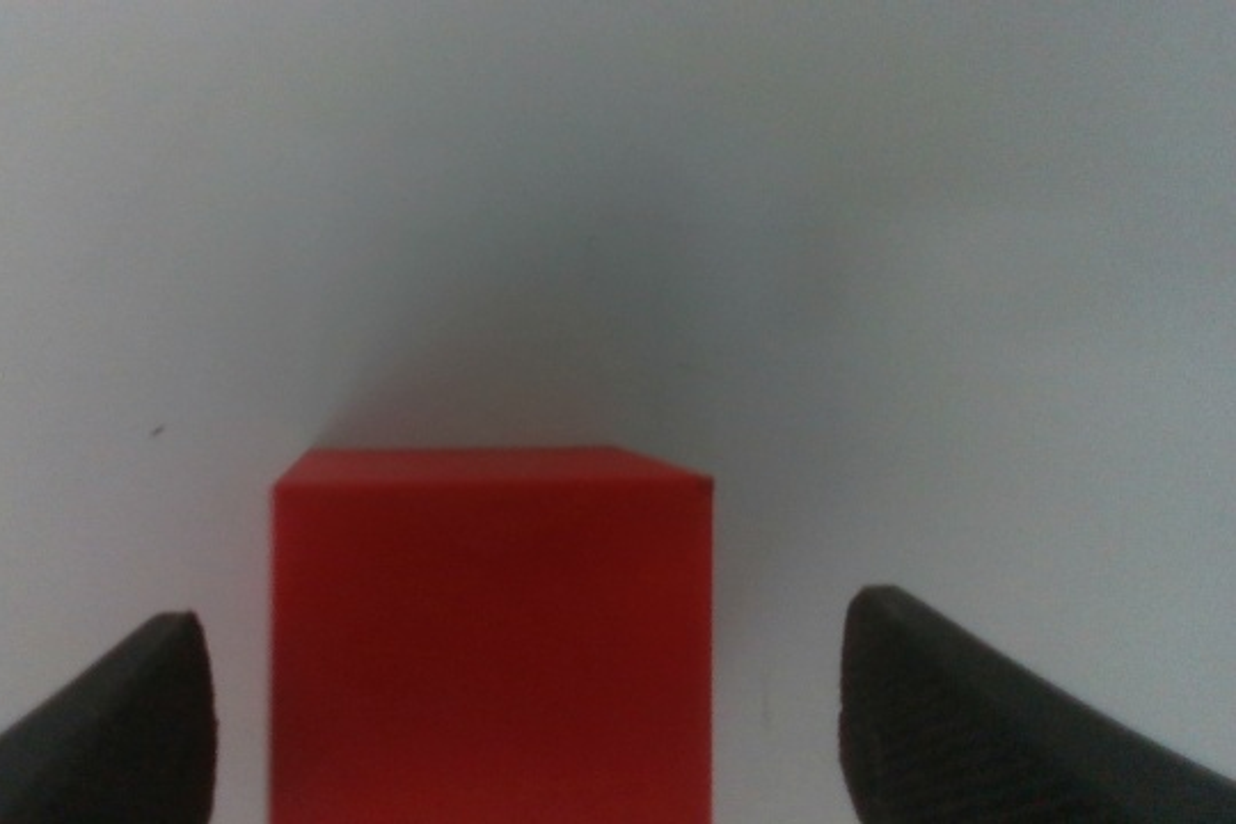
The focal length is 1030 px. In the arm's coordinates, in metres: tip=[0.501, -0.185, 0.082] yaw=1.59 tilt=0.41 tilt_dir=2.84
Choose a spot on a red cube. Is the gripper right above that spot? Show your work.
Red cube: pixel (490, 630)
Going straight down, the gripper lands at: (545, 664)
Offset right in the picture ≈ -0.006 m
Offset up in the picture ≈ 0.004 m
Picture right, in the arm's axes = (cos(yaw), sin(yaw)) = (cos(1.59), sin(1.59)) = (-0.019, 1.000)
Picture up, in the arm's axes = (-sin(yaw), cos(yaw)) = (-1.000, -0.019)
Move = offset right × picture right + offset up × picture up = -0.006 × (-0.019, 1.000) + 0.004 × (-1.000, -0.019) = (-0.004, -0.006) m
New position = tip + move = (0.501, -0.185) + (-0.004, -0.006) = (0.497, -0.191) m
Length of the move = √((-0.004)² + (-0.006)²) = 0.007 m
Lined up (within 0.02 m)? 0.007 < 0.02, so yes
